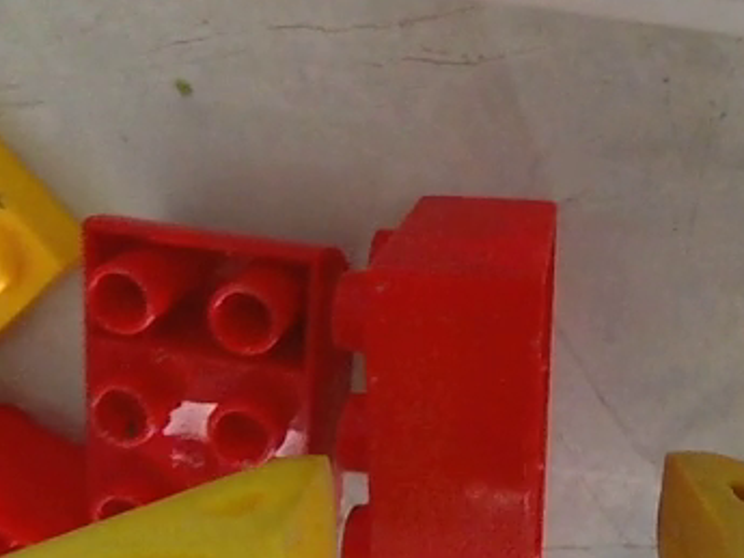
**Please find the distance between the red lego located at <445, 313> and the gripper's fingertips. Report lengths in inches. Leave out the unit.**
0.9

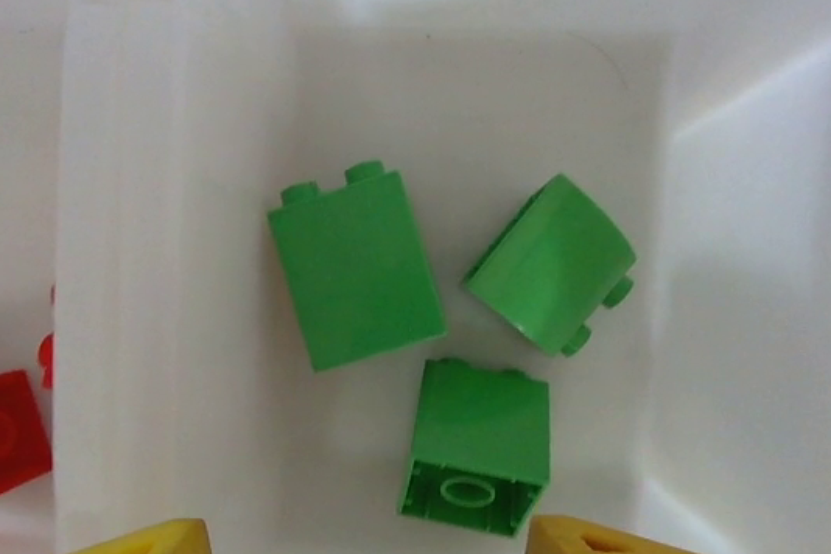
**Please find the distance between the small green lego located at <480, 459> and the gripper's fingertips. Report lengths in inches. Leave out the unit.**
2.1

